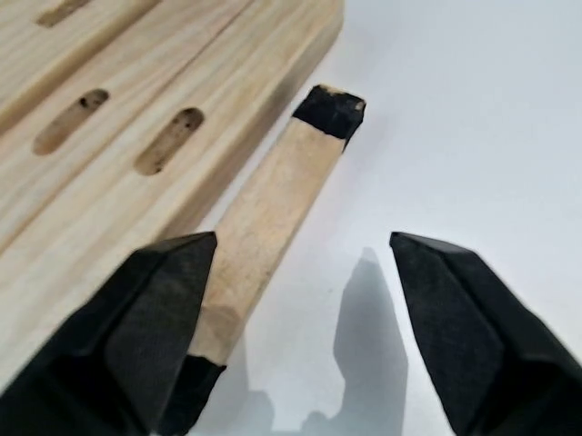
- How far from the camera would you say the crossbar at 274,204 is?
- 11 centimetres.
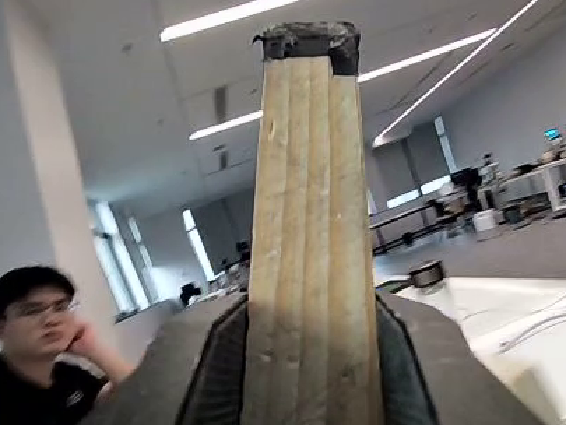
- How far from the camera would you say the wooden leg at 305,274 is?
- 9 centimetres.
